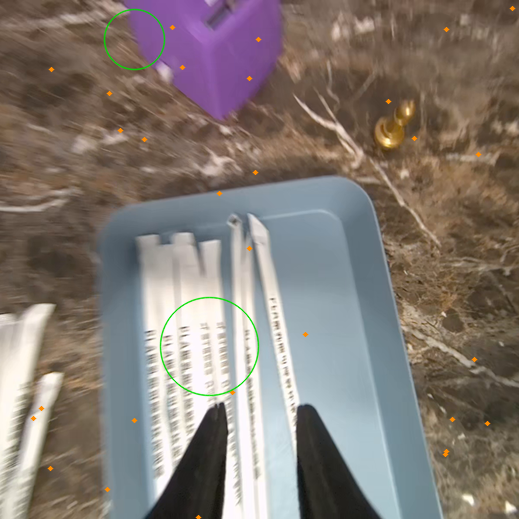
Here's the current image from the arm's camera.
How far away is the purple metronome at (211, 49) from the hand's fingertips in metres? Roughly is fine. 0.21
